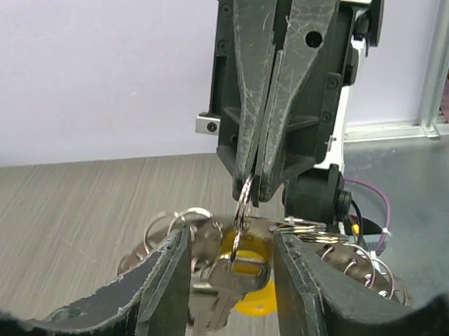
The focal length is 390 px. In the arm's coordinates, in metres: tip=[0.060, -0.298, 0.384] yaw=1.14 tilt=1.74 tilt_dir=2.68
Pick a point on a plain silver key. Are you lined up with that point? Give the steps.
Plain silver key: at (223, 295)
Where the gripper would land if lowered straight down: (239, 264)
Offset right in the picture ~ -0.009 m
Offset up in the picture ~ -0.007 m
Picture right, in the arm's axes = (cos(yaw), sin(yaw)) = (cos(1.14), sin(1.14)) = (0.418, 0.909)
Picture up, in the arm's axes = (-sin(yaw), cos(yaw)) = (-0.909, 0.418)
Move = offset right * picture right + offset up * picture up = -0.009 * (0.418, 0.909) + (-0.007) * (-0.909, 0.418) = (0.003, -0.011) m
New position = tip + move = (0.060, -0.298) + (0.003, -0.011) = (0.063, -0.309) m
Distance to move = sqrt(0.003**2 + (-0.011)**2) = 0.011 m
Lined up (within 0.02 m)? 0.011 < 0.02, so yes
